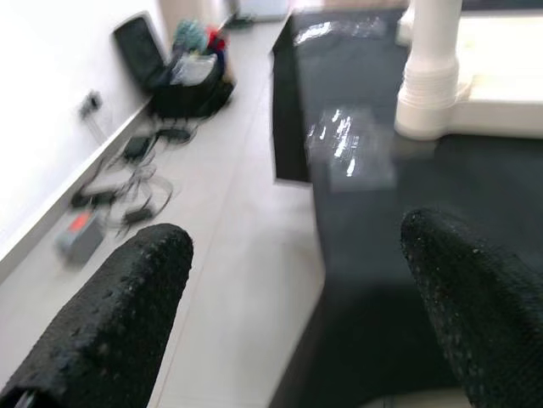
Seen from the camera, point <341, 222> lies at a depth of 0.291 metres.
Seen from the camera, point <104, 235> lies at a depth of 1.189 metres.
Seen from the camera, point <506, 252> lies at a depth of 0.069 metres.
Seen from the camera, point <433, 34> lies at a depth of 0.319 metres.
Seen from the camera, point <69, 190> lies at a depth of 1.325 metres.
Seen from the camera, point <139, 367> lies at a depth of 0.067 metres.
